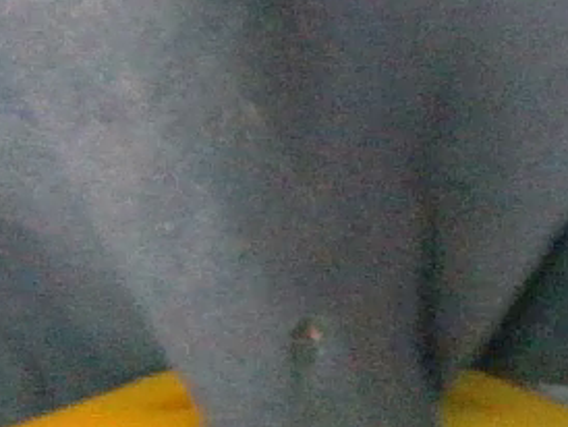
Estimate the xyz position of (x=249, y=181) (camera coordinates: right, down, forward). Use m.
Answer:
(-0.003, -0.003, 0.075)

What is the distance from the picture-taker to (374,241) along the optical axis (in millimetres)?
82

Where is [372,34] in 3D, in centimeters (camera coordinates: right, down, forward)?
(0.9, -1.9, 8.4)

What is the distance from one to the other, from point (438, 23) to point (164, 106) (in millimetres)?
33

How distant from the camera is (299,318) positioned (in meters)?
0.07

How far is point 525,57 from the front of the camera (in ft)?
0.29

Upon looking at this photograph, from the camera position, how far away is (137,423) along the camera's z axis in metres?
0.08

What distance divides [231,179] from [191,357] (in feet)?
0.05

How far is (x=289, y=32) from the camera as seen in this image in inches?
3.03

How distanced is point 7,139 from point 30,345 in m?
0.03

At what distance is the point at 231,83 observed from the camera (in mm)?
74

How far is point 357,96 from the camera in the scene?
8.3 centimetres

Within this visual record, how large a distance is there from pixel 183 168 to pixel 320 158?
1.3cm

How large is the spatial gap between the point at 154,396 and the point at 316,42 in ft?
0.12

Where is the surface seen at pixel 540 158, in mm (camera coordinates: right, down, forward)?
(29, -6, 91)

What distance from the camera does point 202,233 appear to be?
75 millimetres

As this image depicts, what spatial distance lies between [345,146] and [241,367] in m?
0.02

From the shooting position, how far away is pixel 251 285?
0.07 metres
